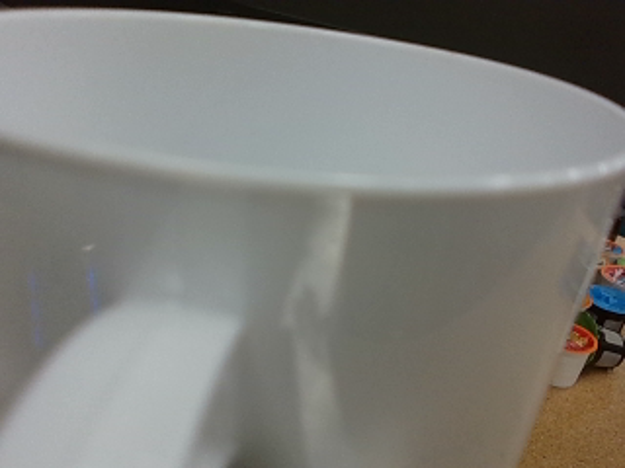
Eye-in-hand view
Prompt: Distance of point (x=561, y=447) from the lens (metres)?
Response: Estimated at 0.462 m.

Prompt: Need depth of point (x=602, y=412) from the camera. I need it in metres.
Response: Looks like 0.504 m.

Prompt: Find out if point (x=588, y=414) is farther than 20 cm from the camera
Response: Yes.

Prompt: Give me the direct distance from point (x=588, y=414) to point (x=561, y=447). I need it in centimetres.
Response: I'd say 5.6 cm.

